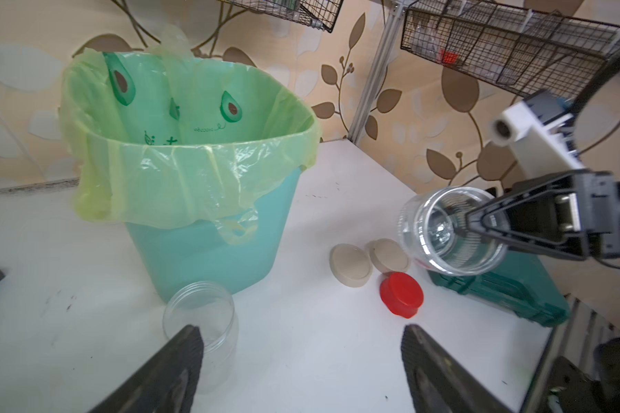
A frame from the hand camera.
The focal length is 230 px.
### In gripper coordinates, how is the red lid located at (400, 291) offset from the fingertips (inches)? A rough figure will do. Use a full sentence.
Move 7 in to the right, 8 in down and 9 in forward.

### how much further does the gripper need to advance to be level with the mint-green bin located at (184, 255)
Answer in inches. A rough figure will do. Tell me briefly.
About 5 in.

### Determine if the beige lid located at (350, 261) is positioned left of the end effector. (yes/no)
No.

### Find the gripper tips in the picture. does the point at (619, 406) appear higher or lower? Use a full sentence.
In the picture, the point at (619, 406) appears lower than the gripper tips.

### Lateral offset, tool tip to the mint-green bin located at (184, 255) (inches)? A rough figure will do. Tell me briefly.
Probably 5 in to the left.

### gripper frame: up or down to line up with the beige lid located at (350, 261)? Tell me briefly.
You'd move down.

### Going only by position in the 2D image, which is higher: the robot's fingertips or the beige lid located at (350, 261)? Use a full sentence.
In the 2D image, the beige lid located at (350, 261) appears higher than the robot's fingertips.

